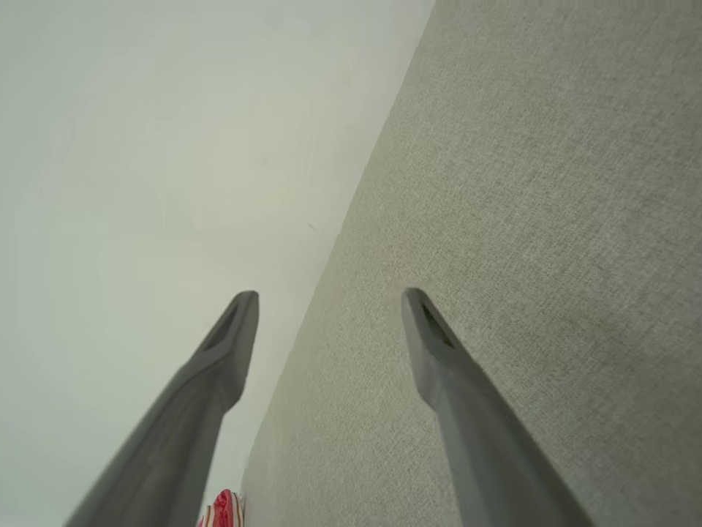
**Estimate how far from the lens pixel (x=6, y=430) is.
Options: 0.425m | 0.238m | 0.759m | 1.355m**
0.759m

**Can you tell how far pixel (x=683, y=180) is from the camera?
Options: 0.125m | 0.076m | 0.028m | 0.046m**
0.125m

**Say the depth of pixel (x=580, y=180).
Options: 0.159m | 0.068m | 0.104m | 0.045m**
0.159m

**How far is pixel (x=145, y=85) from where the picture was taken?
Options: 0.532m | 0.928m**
0.532m

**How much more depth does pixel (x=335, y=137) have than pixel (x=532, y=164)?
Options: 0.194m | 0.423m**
0.423m

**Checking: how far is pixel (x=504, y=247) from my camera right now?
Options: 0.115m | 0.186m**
0.186m

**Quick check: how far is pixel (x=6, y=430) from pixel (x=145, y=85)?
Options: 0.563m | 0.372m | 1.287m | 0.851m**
0.851m

